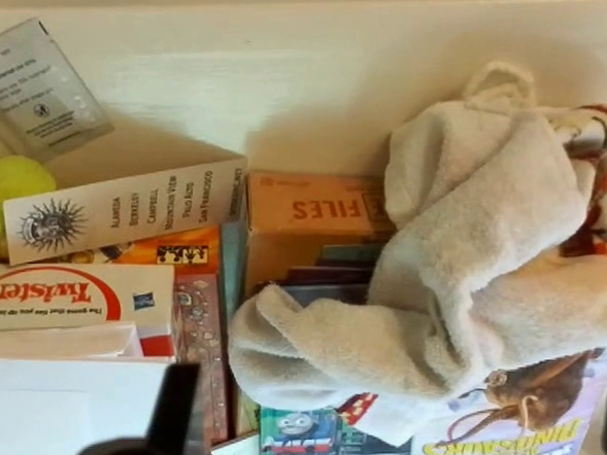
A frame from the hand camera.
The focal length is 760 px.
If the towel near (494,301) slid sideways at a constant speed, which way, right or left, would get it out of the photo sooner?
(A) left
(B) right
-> (B) right
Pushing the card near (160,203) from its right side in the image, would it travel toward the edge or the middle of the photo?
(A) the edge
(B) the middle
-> (A) the edge
